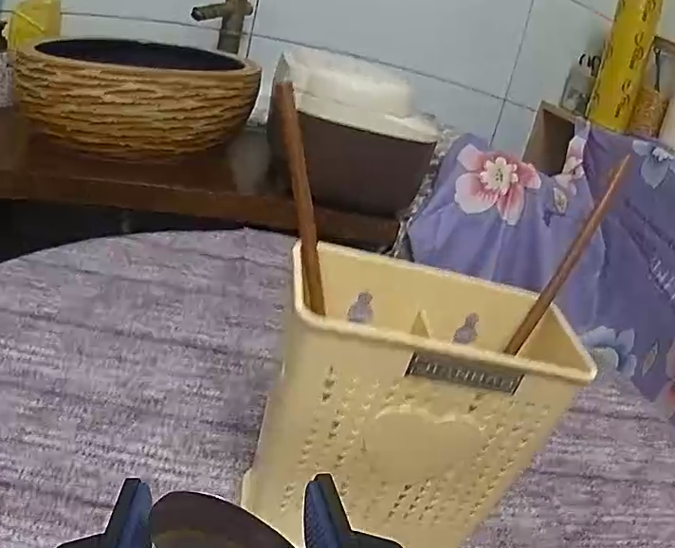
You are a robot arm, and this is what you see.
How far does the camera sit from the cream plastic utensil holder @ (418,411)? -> 24.4 centimetres
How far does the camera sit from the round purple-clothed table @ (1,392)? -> 32.8 centimetres
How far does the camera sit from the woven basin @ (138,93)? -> 68.5 centimetres
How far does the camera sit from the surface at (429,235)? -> 83.6 centimetres
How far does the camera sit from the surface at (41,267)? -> 47.0 centimetres
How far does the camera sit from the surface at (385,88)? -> 72.0 centimetres
